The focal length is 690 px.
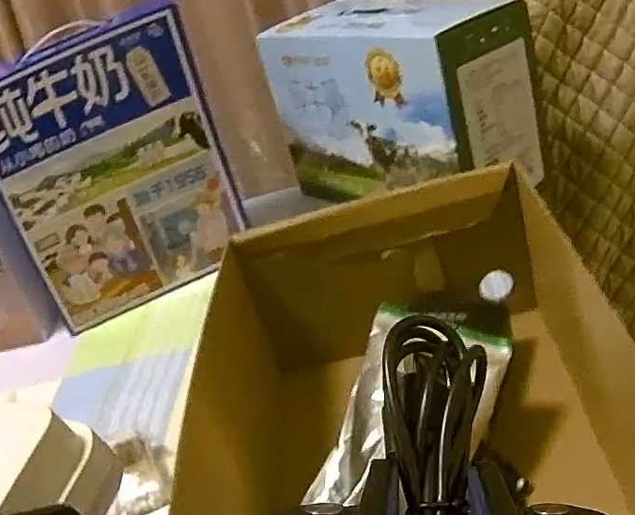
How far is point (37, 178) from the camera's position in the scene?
0.65 m

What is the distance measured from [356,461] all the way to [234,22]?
139.0 centimetres

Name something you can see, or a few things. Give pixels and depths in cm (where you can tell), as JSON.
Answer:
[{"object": "coiled black cable", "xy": [429, 403]}, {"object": "silver-green foil pouch", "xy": [358, 428], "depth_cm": 38.8}, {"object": "adapter", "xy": [30, 469], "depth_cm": 16.7}]

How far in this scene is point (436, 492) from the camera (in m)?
0.13

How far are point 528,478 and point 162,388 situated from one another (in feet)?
1.10

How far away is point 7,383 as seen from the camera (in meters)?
0.69

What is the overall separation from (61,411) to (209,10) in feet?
3.90

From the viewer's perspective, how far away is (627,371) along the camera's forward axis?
30.0 cm

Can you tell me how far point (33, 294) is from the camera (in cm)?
73.2

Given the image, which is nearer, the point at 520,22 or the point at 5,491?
the point at 5,491

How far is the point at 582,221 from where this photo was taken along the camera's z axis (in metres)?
0.79

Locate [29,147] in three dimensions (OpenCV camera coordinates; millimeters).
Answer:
(-280, -108, 639)

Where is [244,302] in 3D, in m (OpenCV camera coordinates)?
(-0.052, 0.032, 0.505)

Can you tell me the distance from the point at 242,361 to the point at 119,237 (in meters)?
0.30

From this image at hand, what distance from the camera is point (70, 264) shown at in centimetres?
70.0

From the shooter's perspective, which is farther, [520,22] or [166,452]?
[520,22]

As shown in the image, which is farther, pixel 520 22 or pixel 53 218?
pixel 53 218

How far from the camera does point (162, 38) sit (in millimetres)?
639
